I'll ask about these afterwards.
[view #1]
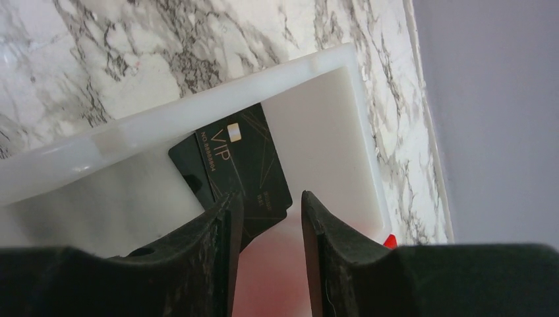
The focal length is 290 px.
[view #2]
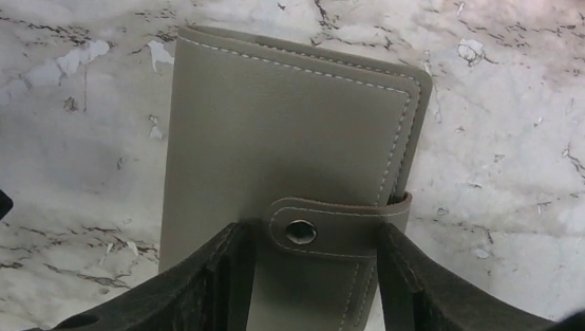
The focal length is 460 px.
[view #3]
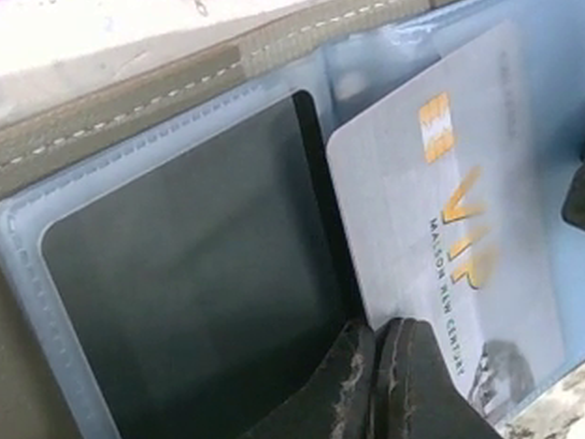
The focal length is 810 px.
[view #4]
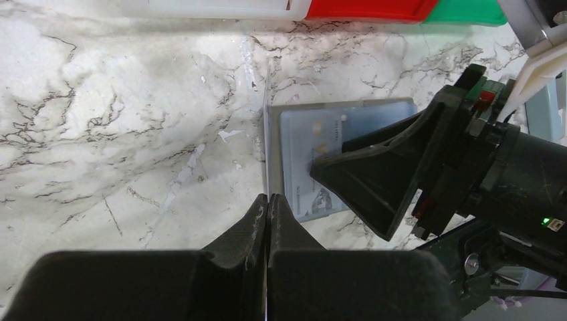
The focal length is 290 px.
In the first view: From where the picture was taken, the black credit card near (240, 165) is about 19.3 centimeters away.
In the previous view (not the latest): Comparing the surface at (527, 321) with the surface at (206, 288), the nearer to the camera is the surface at (206, 288).
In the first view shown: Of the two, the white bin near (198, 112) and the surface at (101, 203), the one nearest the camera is the white bin near (198, 112).
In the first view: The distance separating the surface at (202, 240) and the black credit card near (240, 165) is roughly 11.2 centimeters.
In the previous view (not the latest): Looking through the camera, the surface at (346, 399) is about 10.2 centimeters away.
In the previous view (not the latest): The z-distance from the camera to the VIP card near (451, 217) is 15.7 centimeters.
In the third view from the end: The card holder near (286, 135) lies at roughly 14.2 centimeters from the camera.
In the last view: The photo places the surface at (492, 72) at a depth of 35.5 centimeters.
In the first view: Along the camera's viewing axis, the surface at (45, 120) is 12.6 centimeters out.
